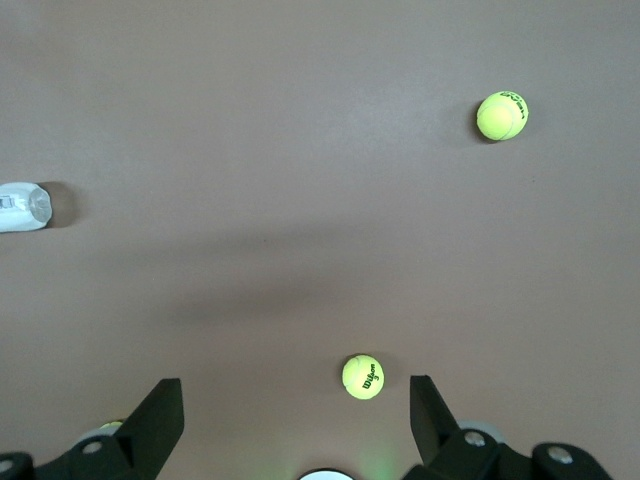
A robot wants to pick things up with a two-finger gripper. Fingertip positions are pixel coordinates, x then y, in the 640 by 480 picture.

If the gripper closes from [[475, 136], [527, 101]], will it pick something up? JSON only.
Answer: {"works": true}

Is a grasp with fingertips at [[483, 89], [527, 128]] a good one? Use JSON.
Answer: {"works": true}

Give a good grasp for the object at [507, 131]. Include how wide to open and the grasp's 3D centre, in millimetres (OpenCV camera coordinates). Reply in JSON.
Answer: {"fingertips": [[492, 87], [505, 146]], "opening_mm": 86, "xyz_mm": [254, -179, 552]}

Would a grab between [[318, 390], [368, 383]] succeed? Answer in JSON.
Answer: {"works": false, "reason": "finger_hits_object"}

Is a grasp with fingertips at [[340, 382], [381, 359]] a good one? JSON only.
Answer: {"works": true}

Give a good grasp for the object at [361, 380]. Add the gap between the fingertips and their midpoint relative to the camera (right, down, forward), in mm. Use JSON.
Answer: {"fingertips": [[337, 376], [388, 372]], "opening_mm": 84, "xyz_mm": [66, 219, 635]}

